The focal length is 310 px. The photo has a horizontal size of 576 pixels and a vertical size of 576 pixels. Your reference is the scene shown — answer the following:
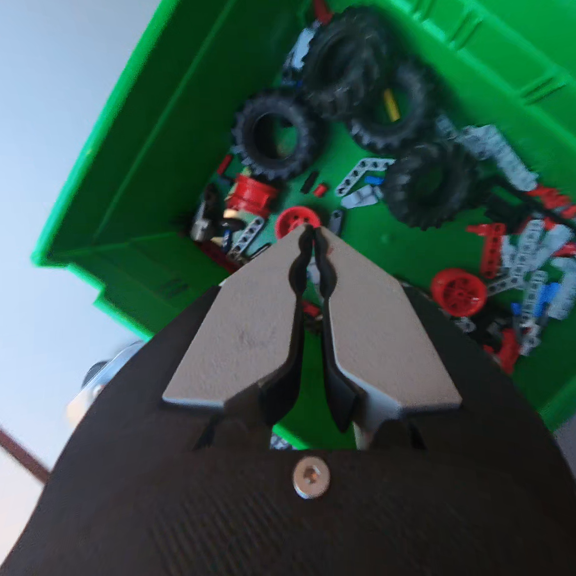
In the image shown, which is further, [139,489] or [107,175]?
[107,175]

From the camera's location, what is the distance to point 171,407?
0.226 feet

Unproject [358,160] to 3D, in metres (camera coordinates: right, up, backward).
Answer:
(0.050, 0.090, -0.209)

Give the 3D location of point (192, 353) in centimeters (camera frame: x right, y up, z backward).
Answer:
(-2.2, -1.5, -7.9)

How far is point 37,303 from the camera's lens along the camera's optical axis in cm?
28.4

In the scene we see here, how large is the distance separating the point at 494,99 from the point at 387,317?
160 millimetres

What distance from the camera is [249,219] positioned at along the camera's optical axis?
23.3cm

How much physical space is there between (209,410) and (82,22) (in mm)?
290

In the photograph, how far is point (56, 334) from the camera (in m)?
0.29

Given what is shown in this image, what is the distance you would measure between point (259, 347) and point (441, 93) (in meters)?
0.20

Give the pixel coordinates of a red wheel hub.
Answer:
[297,217]

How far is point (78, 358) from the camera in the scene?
11.48 inches

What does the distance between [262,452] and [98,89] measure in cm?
27.8

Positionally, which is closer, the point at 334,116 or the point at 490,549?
the point at 490,549

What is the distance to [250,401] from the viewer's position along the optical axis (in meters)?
0.07

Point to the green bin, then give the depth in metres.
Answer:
[224, 53], 0.152 metres

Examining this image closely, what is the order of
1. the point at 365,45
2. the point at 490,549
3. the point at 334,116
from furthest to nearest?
the point at 334,116, the point at 365,45, the point at 490,549

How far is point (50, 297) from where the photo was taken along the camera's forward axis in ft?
0.92

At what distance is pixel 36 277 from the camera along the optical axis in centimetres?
27.7
